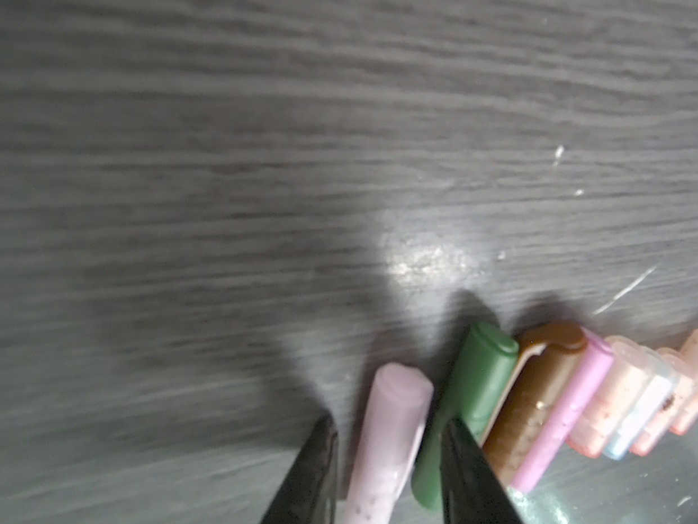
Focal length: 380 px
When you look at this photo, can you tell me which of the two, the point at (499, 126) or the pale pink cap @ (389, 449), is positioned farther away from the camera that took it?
I think the pale pink cap @ (389, 449).

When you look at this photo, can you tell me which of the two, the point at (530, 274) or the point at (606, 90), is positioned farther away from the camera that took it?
I think the point at (530, 274).

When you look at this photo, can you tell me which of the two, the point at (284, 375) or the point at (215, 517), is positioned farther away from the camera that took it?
I think the point at (215, 517).

